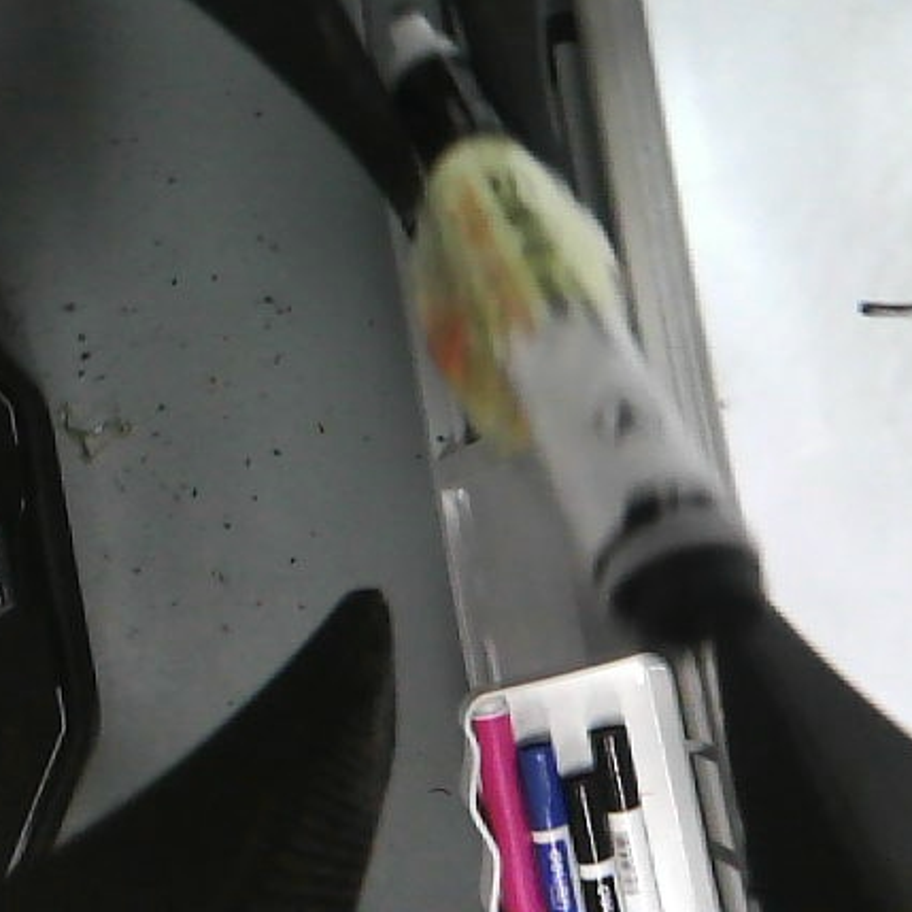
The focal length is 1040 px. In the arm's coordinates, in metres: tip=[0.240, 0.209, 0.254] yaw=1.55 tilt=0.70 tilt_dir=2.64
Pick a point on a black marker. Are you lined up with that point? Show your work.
Black marker: at (589, 828)
Spot straight below the gripper: (577, 662)
Error right in the image ~ 0.116 m
Error up in the image ~ -0.068 m
Image right, in the arm's axes = (cos(yaw), sin(yaw)) = (cos(1.55), sin(1.55)) = (0.021, 1.000)
Image up, in the arm's axes = (-sin(yaw), cos(yaw)) = (-1.000, 0.021)
Move = error right * image right + error up * image up = 0.116 * (0.021, 1.000) + (-0.068) * (-1.000, 0.021) = (0.070, 0.115) m
Target = tip + move = (0.240, 0.209) + (0.070, 0.115) = (0.310, 0.324) m
Distance to move = sqrt(0.070**2 + 0.115**2) = 0.135 m
Lined up (within 0.02 m)? 0.135 >= 0.02, so no
